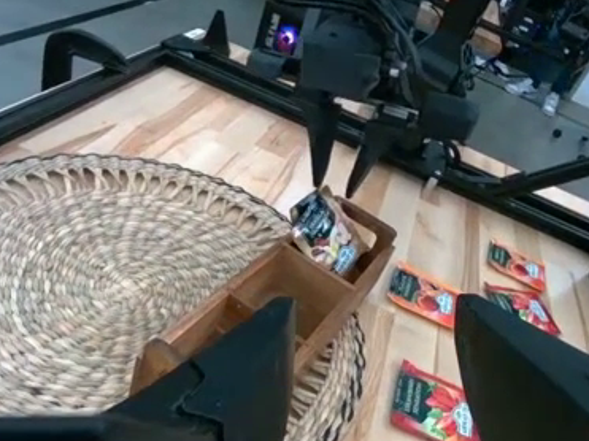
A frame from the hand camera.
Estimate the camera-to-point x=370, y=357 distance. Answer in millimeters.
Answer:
Approximately 425 millimeters.
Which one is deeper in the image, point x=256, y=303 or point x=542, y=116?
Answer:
point x=542, y=116
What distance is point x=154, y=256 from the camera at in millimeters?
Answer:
It's roughly 437 millimeters from the lens.
